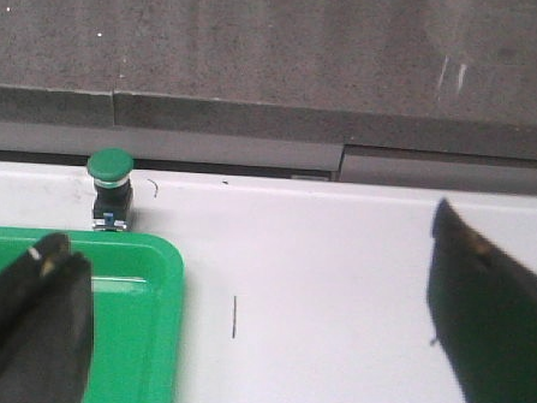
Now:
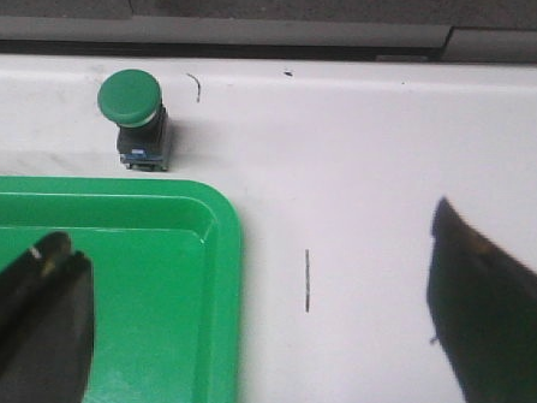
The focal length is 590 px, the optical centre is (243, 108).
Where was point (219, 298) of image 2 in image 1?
[164, 309]
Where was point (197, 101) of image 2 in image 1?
[154, 197]
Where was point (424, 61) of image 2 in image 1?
[326, 180]
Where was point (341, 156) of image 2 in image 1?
[263, 235]
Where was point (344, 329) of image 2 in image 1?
[261, 349]
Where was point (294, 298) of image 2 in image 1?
[223, 327]
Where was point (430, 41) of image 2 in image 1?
[328, 163]
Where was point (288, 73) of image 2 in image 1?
[225, 182]
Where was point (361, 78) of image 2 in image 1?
[279, 187]
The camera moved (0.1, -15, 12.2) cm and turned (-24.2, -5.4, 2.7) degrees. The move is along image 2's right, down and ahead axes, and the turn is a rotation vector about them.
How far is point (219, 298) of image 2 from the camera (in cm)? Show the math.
Match in image 1: (164, 309)
Lens distortion: small
Without the rotation = (164, 309) rotated by (24.2, 5.4, -2.7) degrees = (227, 54)
Disparity in y = 54 − 298 = -244 px
Pixels from centre = 54 − 108 = -54 px
Depth = (focal length × move down − pixels from centre × move ahead) / disparity = (590 × (-15) − (-54) × 12.2) / (-244) = (-8850 − (-658.8)) / (-244) = -8191.2 / (-244) = 33.6 cm
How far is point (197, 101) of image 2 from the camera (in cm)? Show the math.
Match in image 1: (154, 197)
Lens distortion: small
Without the rotation = (154, 197) rotated by (24.2, 5.4, -2.7) degrees = (208, -54)
Disparity in y = -54 − 101 = -155 px
Pixels from centre = -54 − 108 = -162 px
Depth = (focal length × move down − pixels from centre × move ahead) / disparity = (590 × (-15) − (-162) × 12.2) / (-155) = (-8850 − (-1976.4)) / (-155) = -6873.6 / (-155) = 44.3 cm
